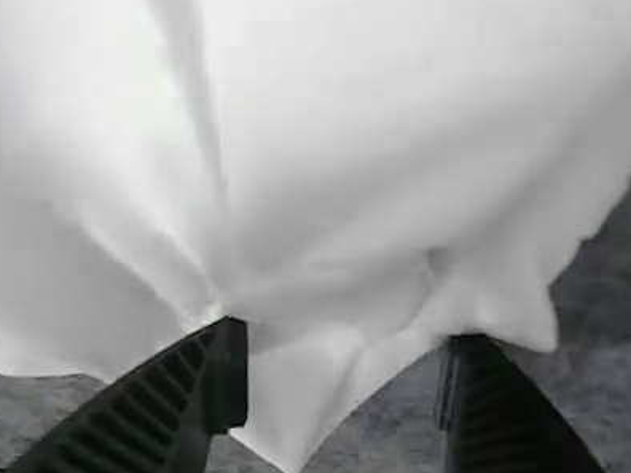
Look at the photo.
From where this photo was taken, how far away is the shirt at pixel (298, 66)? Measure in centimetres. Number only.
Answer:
8.6
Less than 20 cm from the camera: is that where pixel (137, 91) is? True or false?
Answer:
true
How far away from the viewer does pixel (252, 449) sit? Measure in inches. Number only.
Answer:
6.1
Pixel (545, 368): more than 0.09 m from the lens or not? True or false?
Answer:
true
